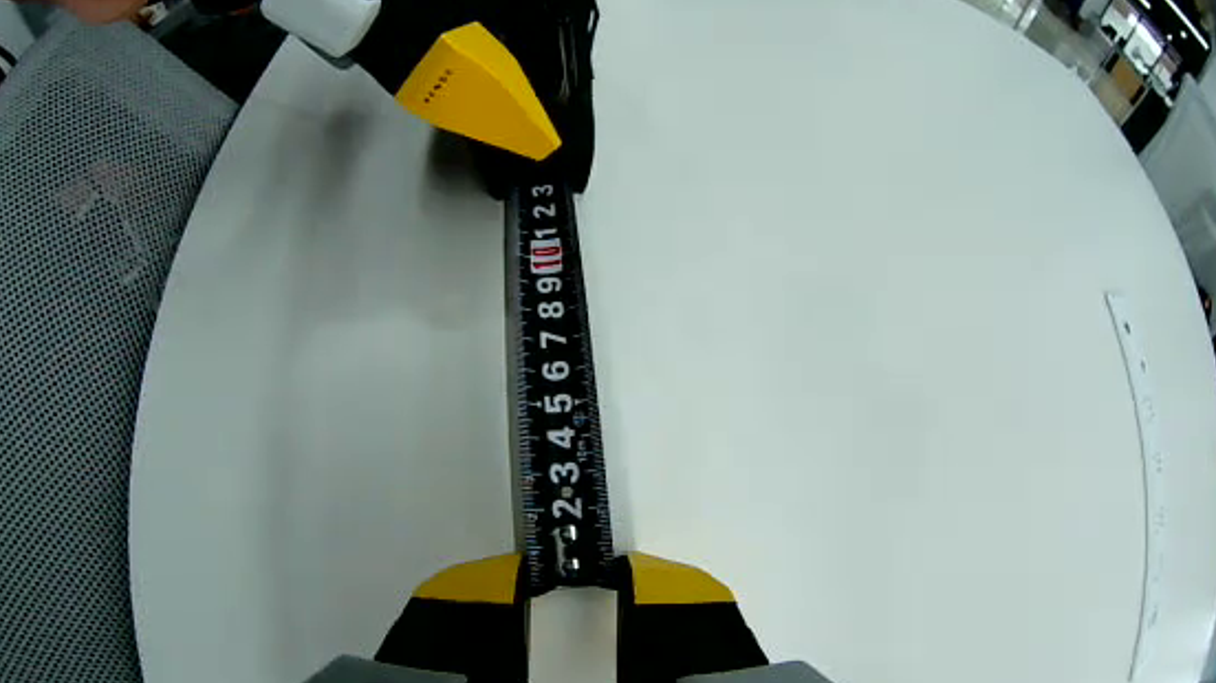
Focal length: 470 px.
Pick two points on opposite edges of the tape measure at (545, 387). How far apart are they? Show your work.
Actual size ≈ 2.2 cm
Endpoints: (512, 390), (596, 383)
Size in the image = sqrt((596 - 512)^2 + (390 - 383)^2) = 84 px
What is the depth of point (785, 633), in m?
0.110
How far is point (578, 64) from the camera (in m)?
0.146
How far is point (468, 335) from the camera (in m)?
0.151
